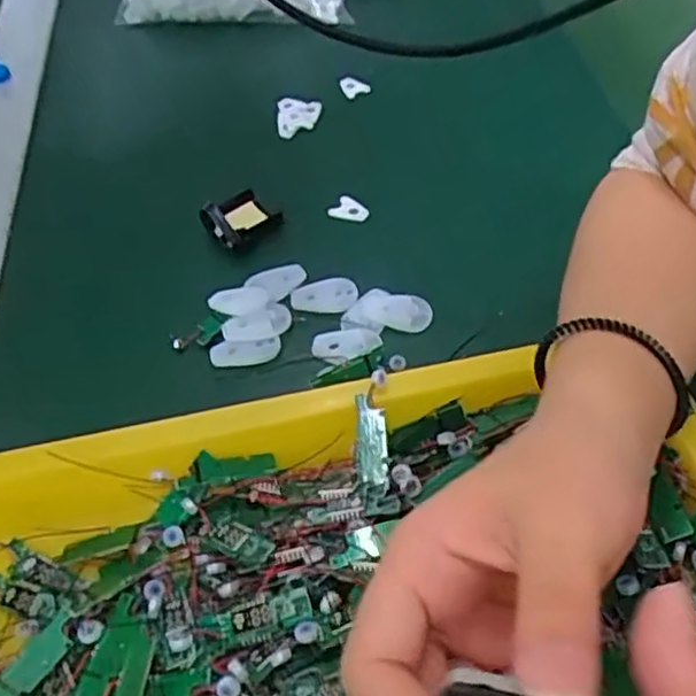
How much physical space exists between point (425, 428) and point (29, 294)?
1.788ft

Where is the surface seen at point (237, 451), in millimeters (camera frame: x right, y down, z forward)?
(-48, 45, 319)

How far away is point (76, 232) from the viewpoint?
0.721 metres

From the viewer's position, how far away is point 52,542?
31.4 centimetres

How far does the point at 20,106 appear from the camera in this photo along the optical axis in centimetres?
64.4

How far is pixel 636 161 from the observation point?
1.119 feet

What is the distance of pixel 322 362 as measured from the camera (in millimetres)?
372

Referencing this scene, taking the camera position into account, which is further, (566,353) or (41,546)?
(41,546)

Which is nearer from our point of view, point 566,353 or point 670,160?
point 566,353

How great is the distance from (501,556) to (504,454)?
36 millimetres

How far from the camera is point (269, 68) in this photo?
0.702 metres

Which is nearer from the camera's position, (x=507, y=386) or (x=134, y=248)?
(x=507, y=386)

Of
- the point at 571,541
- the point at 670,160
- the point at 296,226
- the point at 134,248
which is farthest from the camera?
the point at 134,248

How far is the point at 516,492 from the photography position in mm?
197

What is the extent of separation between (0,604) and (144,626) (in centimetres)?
6.8

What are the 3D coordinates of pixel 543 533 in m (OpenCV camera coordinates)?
(0.049, 0.047, 0.182)

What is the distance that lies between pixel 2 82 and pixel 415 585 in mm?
576

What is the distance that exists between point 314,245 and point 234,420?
16.7cm

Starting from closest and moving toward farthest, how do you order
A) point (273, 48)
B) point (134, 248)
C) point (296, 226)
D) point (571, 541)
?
point (571, 541) → point (296, 226) → point (273, 48) → point (134, 248)

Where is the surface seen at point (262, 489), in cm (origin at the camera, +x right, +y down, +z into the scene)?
(-3.6, 6.0, 31.3)

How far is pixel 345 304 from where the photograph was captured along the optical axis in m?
0.398

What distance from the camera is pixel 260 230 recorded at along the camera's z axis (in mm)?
441
